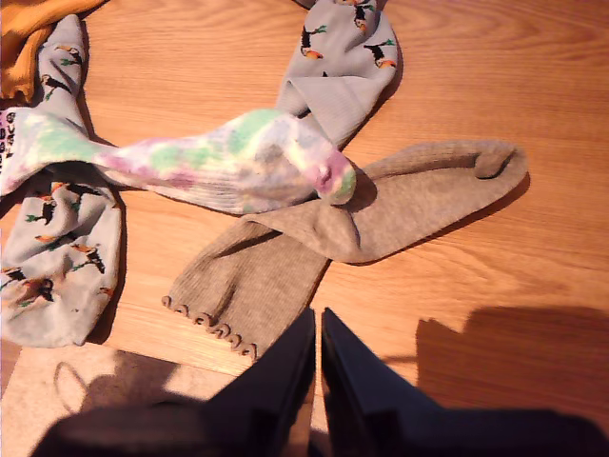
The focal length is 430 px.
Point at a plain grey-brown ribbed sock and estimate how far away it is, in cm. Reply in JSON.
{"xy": [254, 278], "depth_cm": 27.7}
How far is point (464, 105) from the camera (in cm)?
30.8
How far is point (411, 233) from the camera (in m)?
0.265
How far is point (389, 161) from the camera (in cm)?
27.1
